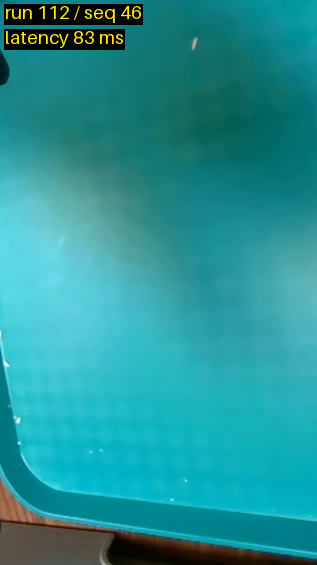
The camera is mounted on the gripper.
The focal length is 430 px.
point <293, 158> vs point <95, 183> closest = point <293, 158>
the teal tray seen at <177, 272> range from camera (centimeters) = 26.8
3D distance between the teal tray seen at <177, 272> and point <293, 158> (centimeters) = 9.0
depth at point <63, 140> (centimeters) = 28.5
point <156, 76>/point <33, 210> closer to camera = point <156, 76>
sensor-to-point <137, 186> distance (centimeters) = 27.1
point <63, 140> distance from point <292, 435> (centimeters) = 23.3
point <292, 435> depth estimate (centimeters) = 25.5
